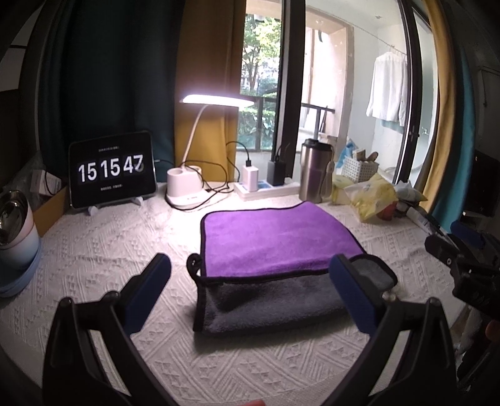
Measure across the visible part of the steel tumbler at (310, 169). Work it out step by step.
Real span: about 6.8 cm
Edges: (300, 168), (326, 173)
Span in pixels = sqrt((326 - 300)^2 + (173 - 168)^2) = 26 px
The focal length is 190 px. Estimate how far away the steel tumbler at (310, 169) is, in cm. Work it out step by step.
Depth = focal length * real span / span in pixels = 190 * 6.8 / 26 = 49.7 cm
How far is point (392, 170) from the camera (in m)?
1.740
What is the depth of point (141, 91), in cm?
37.9
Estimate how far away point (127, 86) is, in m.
0.361
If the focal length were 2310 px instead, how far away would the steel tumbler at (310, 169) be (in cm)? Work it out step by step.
Depth = focal length * real span / span in pixels = 2310 * 6.8 / 26 = 604.2 cm
